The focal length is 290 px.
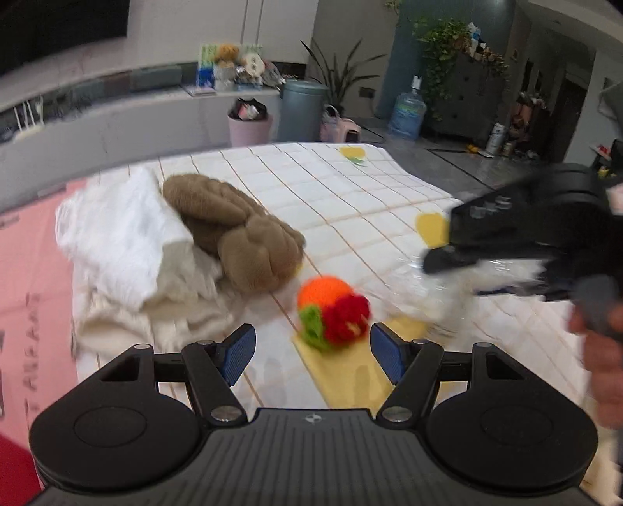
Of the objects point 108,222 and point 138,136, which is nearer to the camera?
point 108,222

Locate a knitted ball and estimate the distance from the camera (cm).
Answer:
(331,311), 16.7 cm

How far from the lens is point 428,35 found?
1.730 meters

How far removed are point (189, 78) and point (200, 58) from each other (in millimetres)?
141

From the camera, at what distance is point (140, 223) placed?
15.9 centimetres

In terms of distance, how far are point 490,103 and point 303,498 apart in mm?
3693

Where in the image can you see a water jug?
(407, 113)

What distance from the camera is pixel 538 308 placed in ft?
0.823

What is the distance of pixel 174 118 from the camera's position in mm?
1236

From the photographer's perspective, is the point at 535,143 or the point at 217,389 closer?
the point at 217,389

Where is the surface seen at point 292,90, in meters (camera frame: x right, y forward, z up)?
(-0.099, 1.326, 0.893)

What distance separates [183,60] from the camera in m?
1.238

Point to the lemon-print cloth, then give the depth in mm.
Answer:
(351,195), 356 mm

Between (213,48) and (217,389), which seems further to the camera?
(213,48)

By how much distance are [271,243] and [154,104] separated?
55.97 inches

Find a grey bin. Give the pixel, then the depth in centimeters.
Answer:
(302, 109), 138.2 centimeters

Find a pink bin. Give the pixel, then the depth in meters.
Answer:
(249, 125), 1.149 meters

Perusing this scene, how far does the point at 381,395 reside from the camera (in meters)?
0.166

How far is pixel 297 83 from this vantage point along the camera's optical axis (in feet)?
4.406

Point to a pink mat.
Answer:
(31,253)

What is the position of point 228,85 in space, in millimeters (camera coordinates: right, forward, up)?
(-460, 1362, 983)

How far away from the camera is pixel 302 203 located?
1.054ft

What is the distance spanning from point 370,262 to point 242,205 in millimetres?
127
